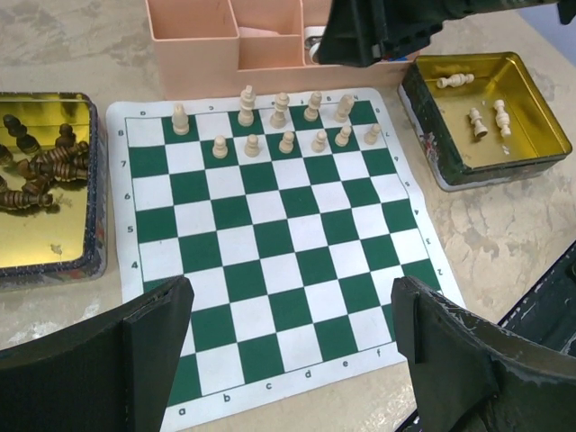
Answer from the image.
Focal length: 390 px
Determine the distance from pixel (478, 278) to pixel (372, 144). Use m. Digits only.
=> 0.201
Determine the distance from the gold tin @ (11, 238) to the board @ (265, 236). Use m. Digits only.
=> 0.230
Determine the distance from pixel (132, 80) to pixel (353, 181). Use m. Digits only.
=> 0.279
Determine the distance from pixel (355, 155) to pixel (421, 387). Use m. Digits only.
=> 0.373
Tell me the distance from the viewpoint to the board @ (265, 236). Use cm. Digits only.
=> 40.3
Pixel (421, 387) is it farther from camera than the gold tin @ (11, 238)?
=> Nope
